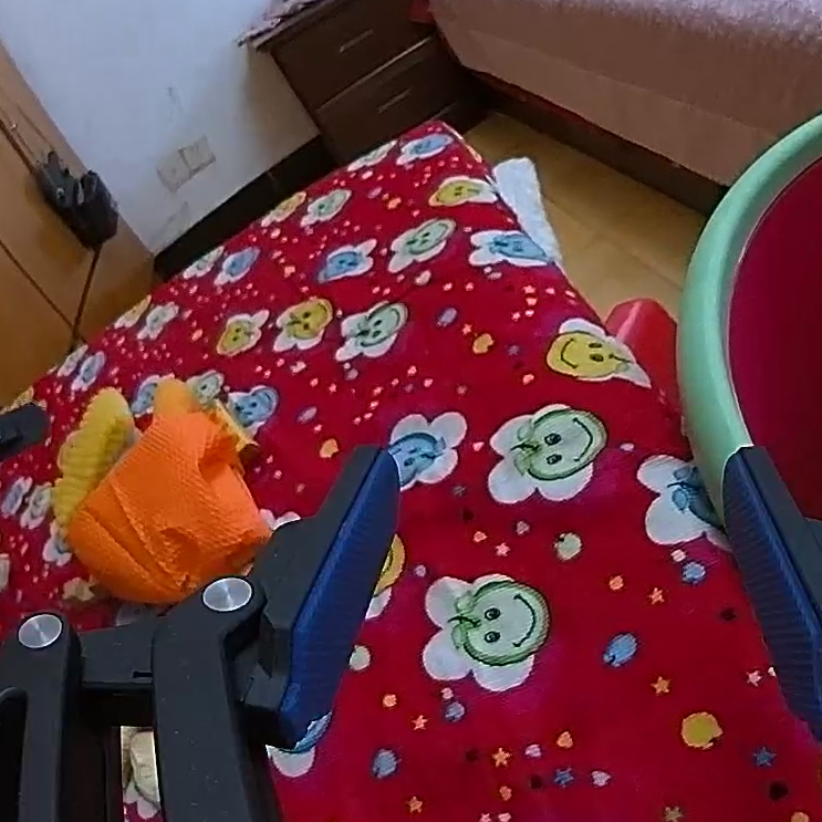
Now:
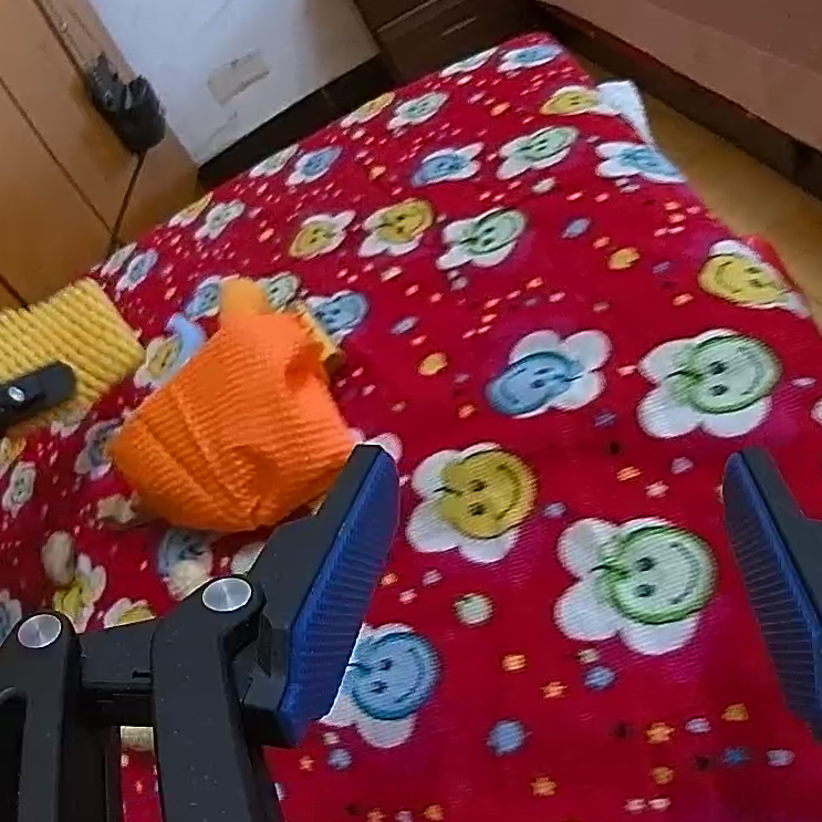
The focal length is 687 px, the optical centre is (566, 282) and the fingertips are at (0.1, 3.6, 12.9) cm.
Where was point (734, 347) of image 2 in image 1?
[568, 419]
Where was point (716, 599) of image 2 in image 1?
[550, 641]
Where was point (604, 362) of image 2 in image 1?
[461, 440]
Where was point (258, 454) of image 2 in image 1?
[182, 535]
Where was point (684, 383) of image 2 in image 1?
[524, 454]
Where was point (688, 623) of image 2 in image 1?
[526, 663]
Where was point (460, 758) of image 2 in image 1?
[350, 782]
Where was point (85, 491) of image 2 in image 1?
[53, 577]
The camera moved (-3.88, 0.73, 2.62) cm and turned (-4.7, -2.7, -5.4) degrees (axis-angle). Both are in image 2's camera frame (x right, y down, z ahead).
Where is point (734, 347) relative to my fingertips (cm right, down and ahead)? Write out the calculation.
In image 1: (568, 419)
Lens distortion: small
Without the rotation = (568, 419) rotated by (4.7, 2.7, 5.4) degrees = (590, 362)
Shift in x = 590 - 734 = -144 px
Pixels from centre = 590 - 566 = 24 px
Depth = (focal length × move right - pixels from centre × move ahead) / shift = (687 × (-3.88) - 24 × 2.62) / (-144) = (-2665.56 - 62.88) / (-144) = -2728.44 / (-144) = 18.9 cm
Right of the camera = (x - centre x) × depth / focal length = (734 - 566) × 18.9 / 687 = 4.6 cm
Down from the camera = (y - centre y) × depth / focal length = (347 - 282) × 18.9 / 687 = 1.8 cm
Offset = (right, down, depth) - fingertips = (4.6, 1.8, 18.9) - (0.1, 3.6, 12.9) = (4.5, -1.8, 6.0) cm
Between the fingers? no
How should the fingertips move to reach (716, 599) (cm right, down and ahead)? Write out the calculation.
In image 1: (550, 641)
Lens distortion: too large to triangulate
Depth ≈ 14.1 cm
Right of the camera ≈ 3.4 cm
Down from the camera ≈ 7.2 cm
Offset = (right, down, depth) - fingertips = (3.4, 7.2, 14.1) - (0.1, 3.6, 12.9) = (3.3, 3.6, 1.2) cm
Between the fingers? no
